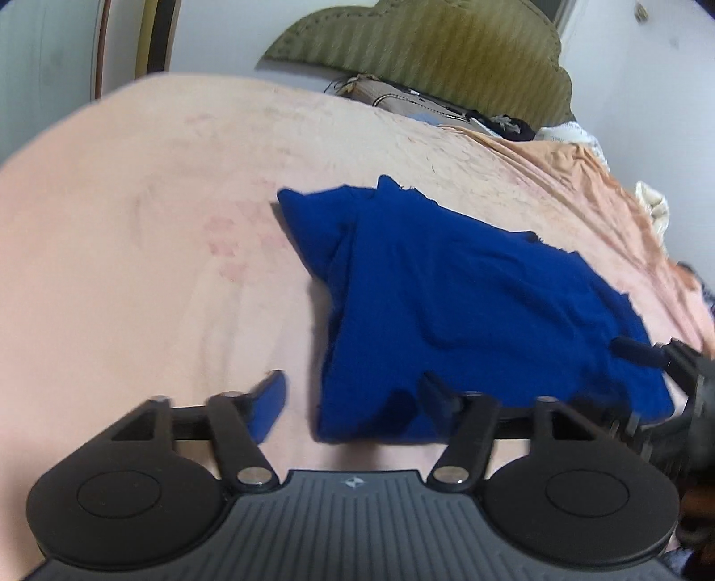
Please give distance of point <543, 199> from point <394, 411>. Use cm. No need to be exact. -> 62
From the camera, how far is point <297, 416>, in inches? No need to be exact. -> 6
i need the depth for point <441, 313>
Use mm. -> 218
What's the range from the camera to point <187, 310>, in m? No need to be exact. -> 0.17
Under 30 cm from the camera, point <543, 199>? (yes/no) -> no
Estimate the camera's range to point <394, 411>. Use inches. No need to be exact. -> 6
